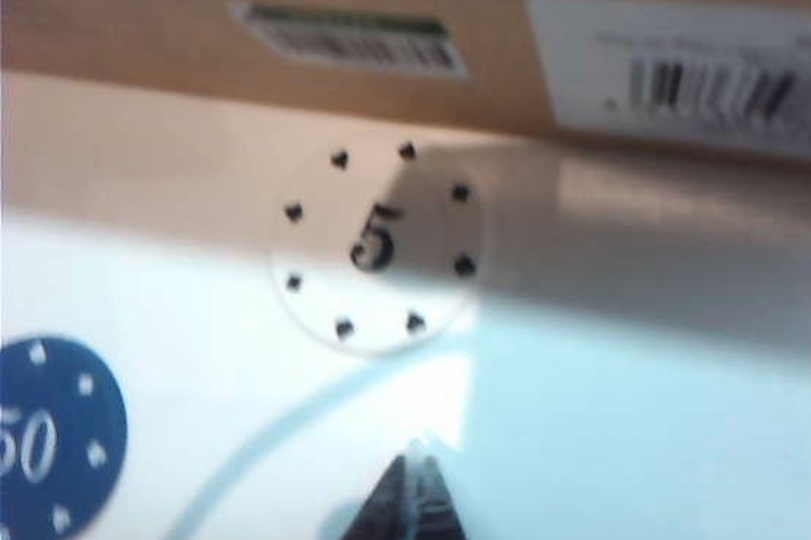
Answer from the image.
Operator: gripper pushed 0.03 metres where it points... still short of the blue chip? True or false?
Robot: False
Operator: For the next grasp on the blue chip, shift left or shift right?
Robot: left
